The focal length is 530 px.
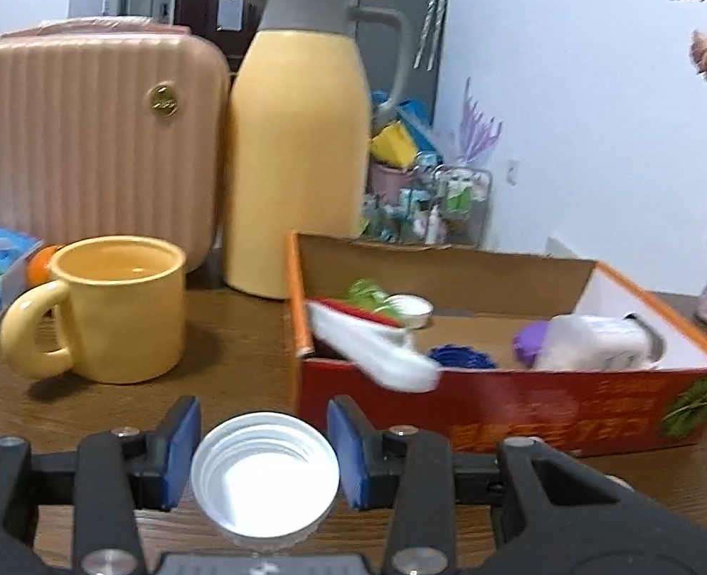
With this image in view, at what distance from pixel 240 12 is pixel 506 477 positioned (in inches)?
189.98

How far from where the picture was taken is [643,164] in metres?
1.144

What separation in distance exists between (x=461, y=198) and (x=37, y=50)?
1753mm

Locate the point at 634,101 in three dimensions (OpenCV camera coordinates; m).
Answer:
(0.732, -0.456, 1.158)

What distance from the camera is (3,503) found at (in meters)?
0.064

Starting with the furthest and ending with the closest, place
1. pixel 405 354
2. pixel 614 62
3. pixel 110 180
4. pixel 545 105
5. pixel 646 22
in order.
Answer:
1. pixel 545 105
2. pixel 614 62
3. pixel 646 22
4. pixel 110 180
5. pixel 405 354

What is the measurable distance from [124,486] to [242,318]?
38.7cm

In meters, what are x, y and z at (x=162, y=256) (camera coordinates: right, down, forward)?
(-0.143, -0.023, 0.382)

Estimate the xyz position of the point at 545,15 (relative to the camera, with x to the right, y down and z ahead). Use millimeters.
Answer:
(702, -922, 1591)

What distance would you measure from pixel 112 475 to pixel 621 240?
1379 millimetres

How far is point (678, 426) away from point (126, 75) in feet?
1.736

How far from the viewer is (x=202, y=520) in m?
0.241

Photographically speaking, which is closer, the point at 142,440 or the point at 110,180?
the point at 142,440

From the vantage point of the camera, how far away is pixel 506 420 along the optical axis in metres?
0.297

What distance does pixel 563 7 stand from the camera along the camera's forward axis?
1.471 meters

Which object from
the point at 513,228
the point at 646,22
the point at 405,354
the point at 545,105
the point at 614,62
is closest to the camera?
the point at 405,354

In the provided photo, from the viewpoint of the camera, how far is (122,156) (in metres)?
0.433

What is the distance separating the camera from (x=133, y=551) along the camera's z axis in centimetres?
6.0

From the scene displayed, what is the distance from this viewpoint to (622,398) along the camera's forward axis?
0.307 metres

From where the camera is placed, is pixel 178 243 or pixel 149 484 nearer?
pixel 149 484

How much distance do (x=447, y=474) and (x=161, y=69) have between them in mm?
430

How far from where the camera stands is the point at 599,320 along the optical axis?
0.378m

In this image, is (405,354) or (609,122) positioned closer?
(405,354)
